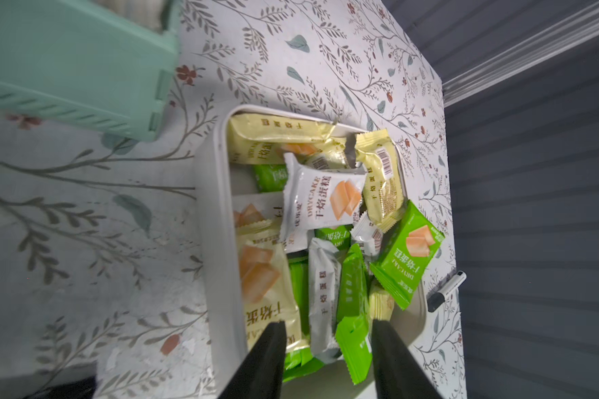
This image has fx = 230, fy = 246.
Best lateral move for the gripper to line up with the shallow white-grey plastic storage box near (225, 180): left.
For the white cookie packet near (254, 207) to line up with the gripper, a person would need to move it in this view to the right.
